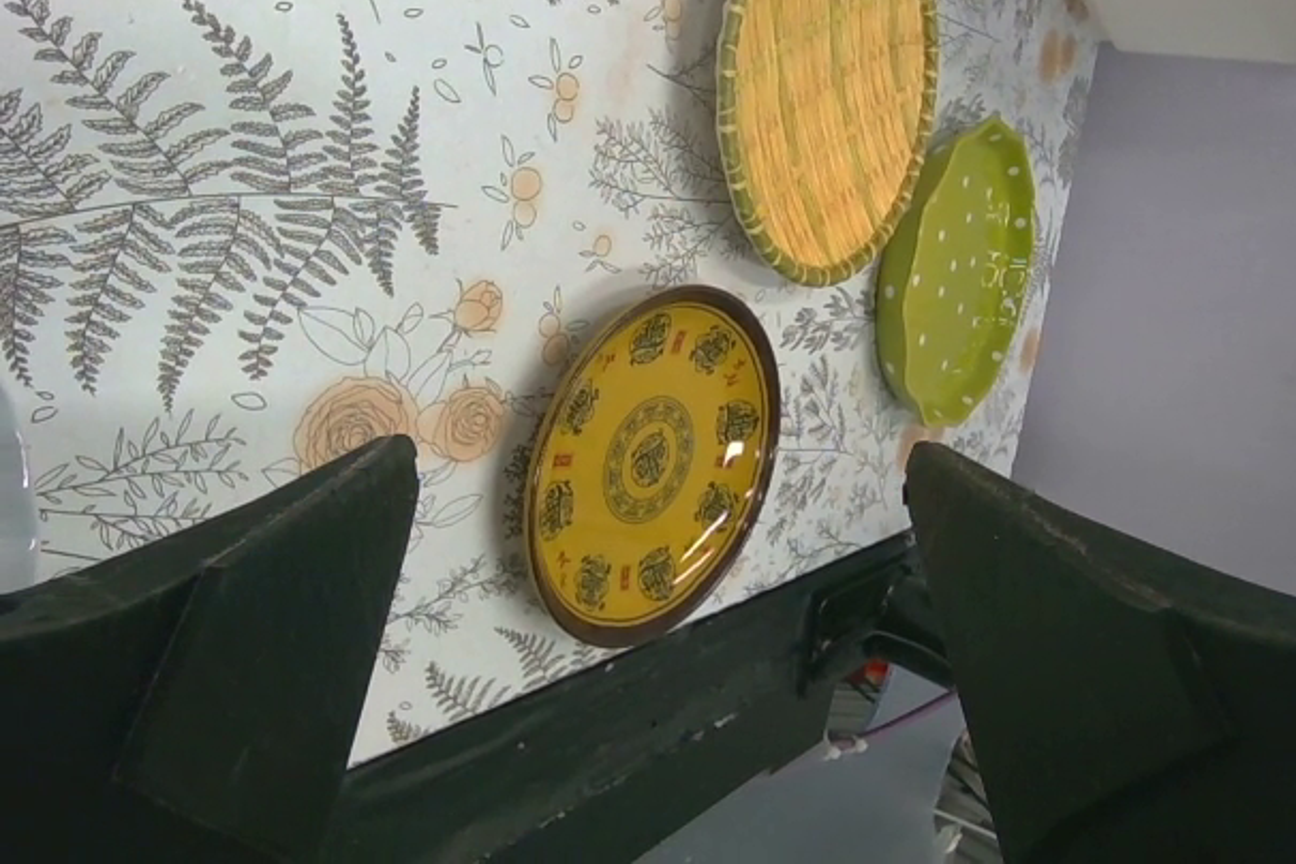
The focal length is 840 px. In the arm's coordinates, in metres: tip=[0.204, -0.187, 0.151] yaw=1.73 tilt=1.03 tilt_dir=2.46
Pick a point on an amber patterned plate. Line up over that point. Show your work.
Amber patterned plate: pixel (653, 456)
Going straight down, the gripper lands at: (289, 342)
Gap right in the picture ≈ 0.146 m
Gap up in the picture ≈ -0.077 m
Picture right, in the arm's axes = (cos(yaw), sin(yaw)) = (cos(1.73), sin(1.73)) = (-0.159, 0.987)
Picture up, in the arm's axes = (-sin(yaw), cos(yaw)) = (-0.987, -0.159)
Move = gap right · picture right + gap up · picture up = 0.146 · (-0.159, 0.987) + (-0.077) · (-0.987, -0.159) = (0.053, 0.156) m
Goal = tip + move = (0.204, -0.187) + (0.053, 0.156) = (0.257, -0.031) m
Distance to move = √(0.053² + 0.156²) = 0.165 m
Lined up to begin with (within 0.02 m)? 0.165 ≥ 0.02, so no
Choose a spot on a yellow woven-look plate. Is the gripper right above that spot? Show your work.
Yellow woven-look plate: pixel (828, 28)
Going straight down, the gripper lands at: (289, 342)
Gap right in the picture ≈ 0.250 m
Gap up in the picture ≈ 0.100 m
Picture right, in the arm's axes = (cos(yaw), sin(yaw)) = (cos(1.73), sin(1.73)) = (-0.159, 0.987)
Picture up, in the arm's axes = (-sin(yaw), cos(yaw)) = (-0.987, -0.159)
Move = gap right · picture right + gap up · picture up = 0.250 · (-0.159, 0.987) + 0.100 · (-0.987, -0.159) = (-0.138, 0.231) m
Goal = tip + move = (0.204, -0.187) + (-0.138, 0.231) = (0.066, 0.044) m
Distance to move = √((-0.138)² + 0.231²) = 0.269 m
Lined up (within 0.02 m)? 0.269 ≥ 0.02, so no
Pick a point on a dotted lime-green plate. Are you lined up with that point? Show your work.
Dotted lime-green plate: pixel (957, 255)
Going straight down, the gripper lands at: (289, 342)
Gap right in the picture ≈ 0.426 m
Gap up in the picture ≈ -0.023 m, ignoring height (the point only appears above the landing spot because of the viewpoint)
Picture right, in the arm's axes = (cos(yaw), sin(yaw)) = (cos(1.73), sin(1.73)) = (-0.159, 0.987)
Picture up, in the arm's axes = (-sin(yaw), cos(yaw)) = (-0.987, -0.159)
Move = gap right · picture right + gap up · picture up = 0.426 · (-0.159, 0.987) + (-0.023) · (-0.987, -0.159) = (-0.045, 0.424) m
Goal = tip + move = (0.204, -0.187) + (-0.045, 0.424) = (0.159, 0.237) m
Distance to move = √((-0.045)² + 0.424²) = 0.426 m
Lined up (within 0.02 m)? 0.426 ≥ 0.02, so no
